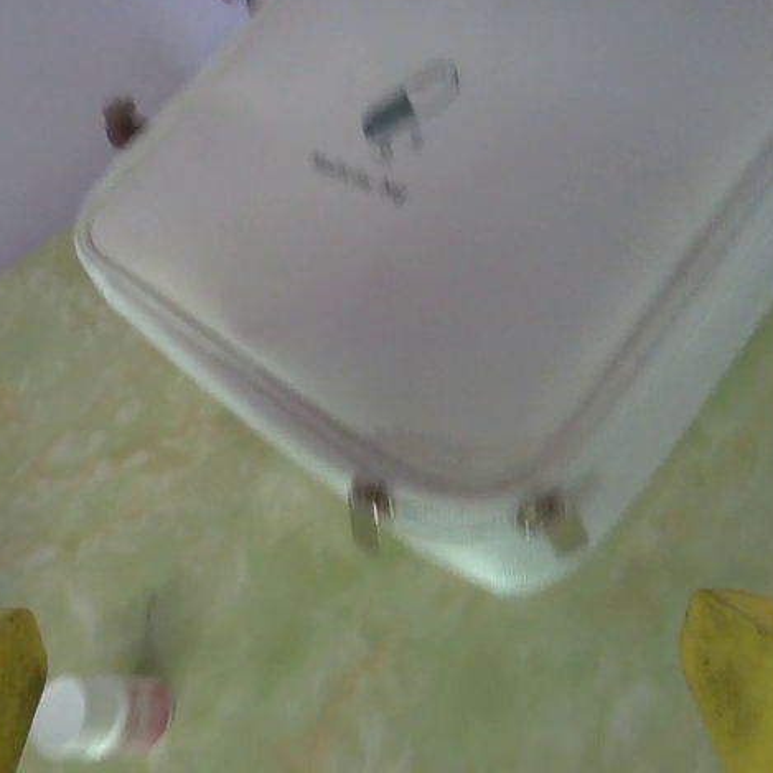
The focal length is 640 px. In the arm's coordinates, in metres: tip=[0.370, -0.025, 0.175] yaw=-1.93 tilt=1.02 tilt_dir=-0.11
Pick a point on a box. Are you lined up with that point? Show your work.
Box: at (508, 262)
Where the gripper would land if lowered vertically: (535, 702)
Error right in the image ≈ 0.025 m (as if seen from straight overhead; perspective puts the point's pixel left of the landing spot)
Error up in the image ≈ 0.110 m
Image right, in the arm's axes = (cos(yaw), sin(yaw)) = (cos(-1.93), sin(-1.93)) = (-0.352, -0.936)
Image up, in the arm's axes = (-sin(yaw), cos(yaw)) = (0.936, -0.352)
Move = error right · image right + error up · image up = 0.025 · (-0.352, -0.936) + 0.110 · (0.936, -0.352) = (0.094, -0.062) m
New position = tip + move = (0.370, -0.025) + (0.094, -0.062) = (0.464, -0.087) m
Distance to move = √(0.094² + (-0.062)²) = 0.113 m
Lined up (within 0.02 m)? 0.113 ≥ 0.02, so no
